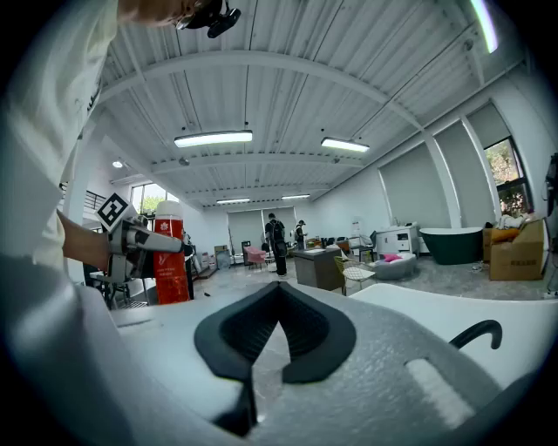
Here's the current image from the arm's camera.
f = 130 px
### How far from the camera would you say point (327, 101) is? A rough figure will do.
5 ft

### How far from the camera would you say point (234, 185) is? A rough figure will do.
13 ft

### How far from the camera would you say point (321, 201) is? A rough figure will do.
19 ft

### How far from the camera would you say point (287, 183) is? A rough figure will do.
15 ft

